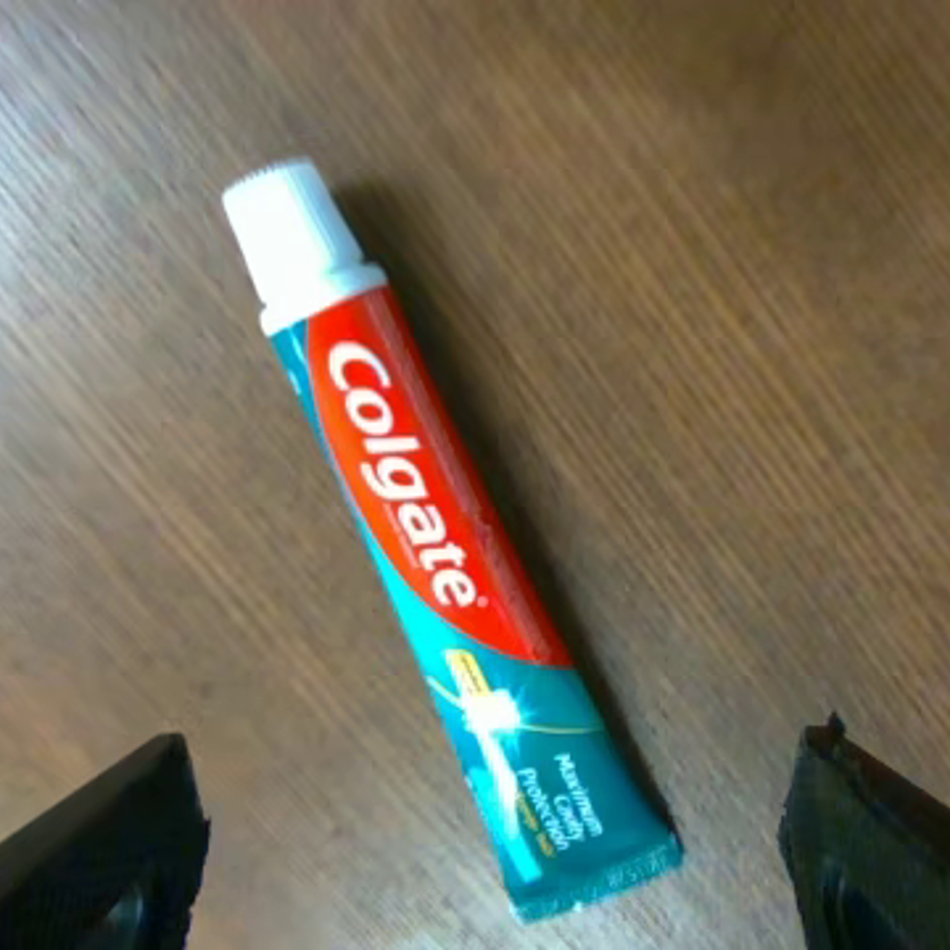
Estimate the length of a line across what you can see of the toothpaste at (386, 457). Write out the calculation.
Physical size: about 14.4 cm
Opposite edges: (246, 178), (605, 895)
Apparent size = sqrt((605 - 246)^2 + (895 - 178)^2) = 802 px
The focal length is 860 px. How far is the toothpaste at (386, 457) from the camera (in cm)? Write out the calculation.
Distance from the camera = focal length * physical size / apparent size = 860 * 14.4 / 802 = 15.4 cm
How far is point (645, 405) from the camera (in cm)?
15.1
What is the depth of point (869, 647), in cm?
15.4
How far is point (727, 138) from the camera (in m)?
0.14
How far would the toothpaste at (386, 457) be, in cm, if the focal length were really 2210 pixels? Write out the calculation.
Distance from the camera = focal length * physical size / apparent size = 2210 * 14.4 / 802 = 39.7 cm
